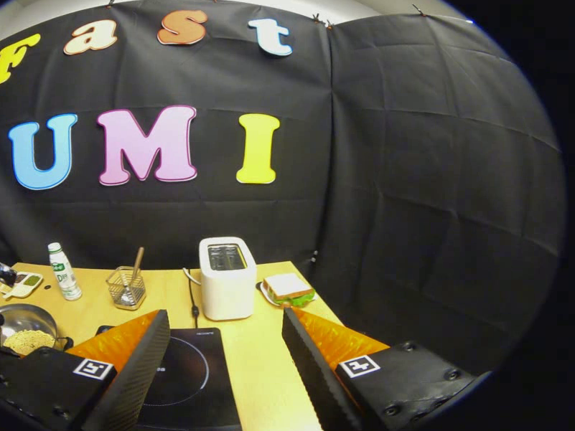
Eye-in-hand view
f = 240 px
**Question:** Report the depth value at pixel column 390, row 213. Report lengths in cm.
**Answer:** The depth is 88.5 cm.

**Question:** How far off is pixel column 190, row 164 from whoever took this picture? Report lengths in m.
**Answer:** Its depth is about 0.781 m.

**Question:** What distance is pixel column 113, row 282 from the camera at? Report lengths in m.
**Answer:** Close to 0.516 m.

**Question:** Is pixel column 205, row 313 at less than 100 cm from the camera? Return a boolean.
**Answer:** True

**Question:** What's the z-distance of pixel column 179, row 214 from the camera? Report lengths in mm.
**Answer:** I'd say 809 mm.

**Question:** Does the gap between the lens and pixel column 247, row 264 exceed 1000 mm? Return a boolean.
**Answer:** False

